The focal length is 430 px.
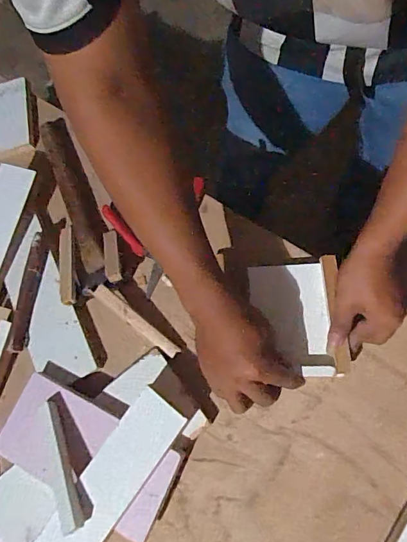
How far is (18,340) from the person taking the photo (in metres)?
0.597

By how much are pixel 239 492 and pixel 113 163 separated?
40.5cm

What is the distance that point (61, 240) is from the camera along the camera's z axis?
0.638 m

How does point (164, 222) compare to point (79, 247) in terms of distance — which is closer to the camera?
point (164, 222)

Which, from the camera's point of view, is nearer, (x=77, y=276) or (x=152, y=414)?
(x=152, y=414)

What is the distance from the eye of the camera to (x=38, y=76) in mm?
751

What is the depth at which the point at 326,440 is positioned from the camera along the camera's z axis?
1.701 ft

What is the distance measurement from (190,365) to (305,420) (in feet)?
0.515

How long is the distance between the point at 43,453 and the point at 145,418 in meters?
0.128

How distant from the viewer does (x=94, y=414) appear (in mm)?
531

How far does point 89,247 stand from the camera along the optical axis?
0.623 meters

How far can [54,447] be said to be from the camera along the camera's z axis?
528 millimetres

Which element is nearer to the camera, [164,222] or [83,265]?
[164,222]

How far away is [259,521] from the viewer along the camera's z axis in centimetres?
51.4

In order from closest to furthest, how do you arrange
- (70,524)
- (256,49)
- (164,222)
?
(164,222)
(70,524)
(256,49)

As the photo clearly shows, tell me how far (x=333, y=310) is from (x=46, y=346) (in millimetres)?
380

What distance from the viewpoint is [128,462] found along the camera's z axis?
502 millimetres

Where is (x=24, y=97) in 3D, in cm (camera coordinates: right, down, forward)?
(-30.8, -30.1, 73.6)

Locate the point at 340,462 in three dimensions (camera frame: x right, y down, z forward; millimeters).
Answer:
(162, 223, 509)

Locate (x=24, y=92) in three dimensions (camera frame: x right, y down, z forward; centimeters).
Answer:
(-30.8, -31.0, 73.5)

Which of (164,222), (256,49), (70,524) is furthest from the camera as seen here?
(256,49)

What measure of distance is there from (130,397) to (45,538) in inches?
6.51

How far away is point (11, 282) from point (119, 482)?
305 mm
